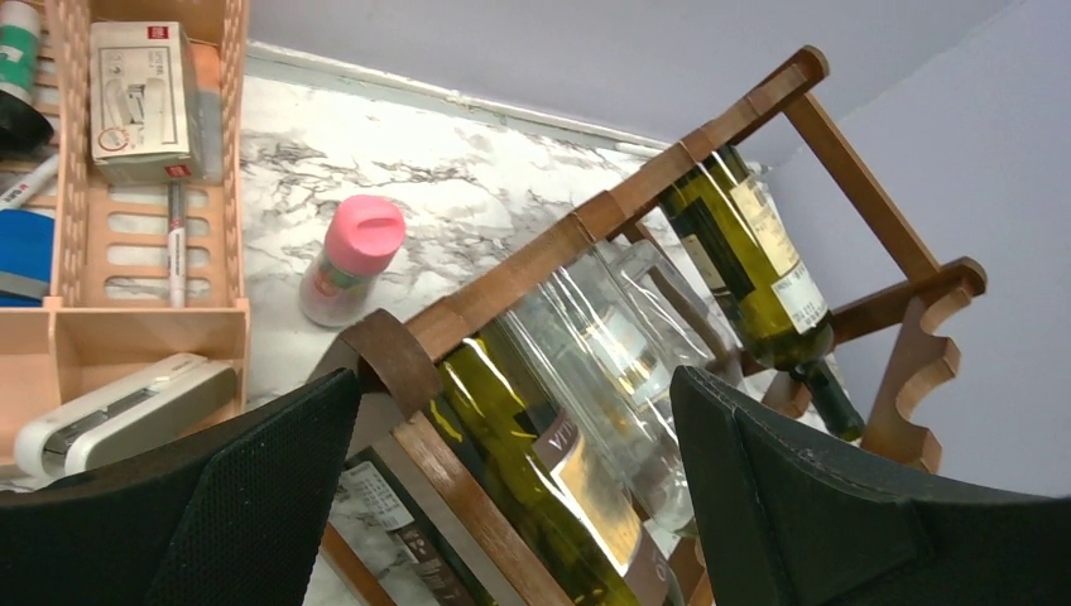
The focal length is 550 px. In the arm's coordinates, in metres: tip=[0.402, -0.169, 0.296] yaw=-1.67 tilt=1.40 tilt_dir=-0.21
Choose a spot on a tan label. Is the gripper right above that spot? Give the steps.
Tan label: at (749, 195)
Going straight down, the gripper lands at: (306, 510)
Offset right in the picture ≈ 0.244 m
Offset up in the picture ≈ 0.222 m
Picture right, in the arm's axes = (cos(yaw), sin(yaw)) = (cos(-1.67), sin(-1.67)) = (-0.099, -0.995)
Picture up, in the arm's axes = (-sin(yaw), cos(yaw)) = (0.995, -0.099)
Move = offset right × picture right + offset up × picture up = 0.244 × (-0.099, -0.995) + 0.222 × (0.995, -0.099) = (0.197, -0.265) m
New position = tip + move = (0.402, -0.169) + (0.197, -0.265) = (0.599, -0.434) m
Length of the move = √(0.197² + (-0.265)²) = 0.330 m
Lined up (within 0.02 m)? 0.330 ≥ 0.02, so no
